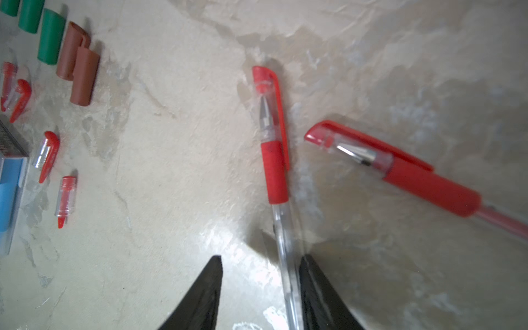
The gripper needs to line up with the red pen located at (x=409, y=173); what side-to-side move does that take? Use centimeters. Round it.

It's 6 cm right.

